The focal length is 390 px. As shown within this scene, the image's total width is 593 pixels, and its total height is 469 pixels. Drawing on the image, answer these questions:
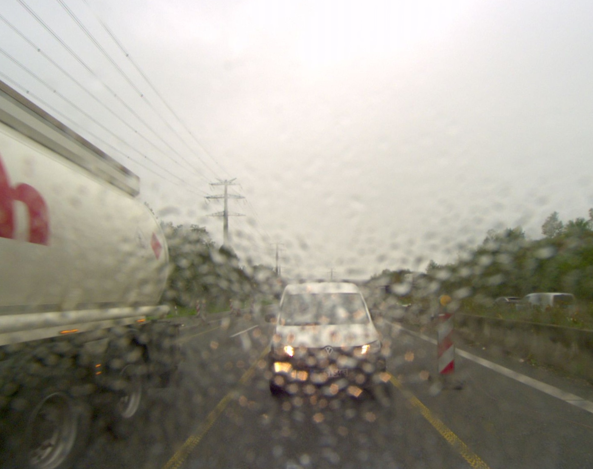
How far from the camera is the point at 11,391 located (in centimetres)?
267

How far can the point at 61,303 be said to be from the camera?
3.47 meters

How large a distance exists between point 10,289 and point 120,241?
1722 mm

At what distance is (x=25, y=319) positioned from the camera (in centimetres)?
307

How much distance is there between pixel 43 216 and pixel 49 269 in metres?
0.45

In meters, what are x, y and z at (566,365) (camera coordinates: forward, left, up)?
(6.67, -4.95, -2.40)

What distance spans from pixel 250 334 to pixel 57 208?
13.9 m

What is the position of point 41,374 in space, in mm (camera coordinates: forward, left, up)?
(2889, 1973, -1095)

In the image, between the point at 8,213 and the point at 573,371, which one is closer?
the point at 8,213

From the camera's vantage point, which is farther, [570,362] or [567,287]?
[567,287]

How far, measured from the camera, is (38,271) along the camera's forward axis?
312 cm

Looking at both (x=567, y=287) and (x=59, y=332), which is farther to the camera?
(x=567, y=287)

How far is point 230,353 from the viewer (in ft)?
36.1

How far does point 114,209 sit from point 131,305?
1.20m

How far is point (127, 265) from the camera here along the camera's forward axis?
15.2ft

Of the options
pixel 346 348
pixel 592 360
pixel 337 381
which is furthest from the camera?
pixel 592 360

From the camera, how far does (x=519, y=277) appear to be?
200 ft

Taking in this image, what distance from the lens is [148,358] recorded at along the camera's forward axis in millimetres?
4842

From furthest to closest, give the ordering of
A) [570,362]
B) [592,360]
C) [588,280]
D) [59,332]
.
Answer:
[588,280] > [570,362] > [592,360] > [59,332]

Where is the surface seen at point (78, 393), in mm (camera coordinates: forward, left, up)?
(3380, 1993, -1466)

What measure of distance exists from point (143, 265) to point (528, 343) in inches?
318

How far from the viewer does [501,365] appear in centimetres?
814

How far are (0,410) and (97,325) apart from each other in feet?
5.11
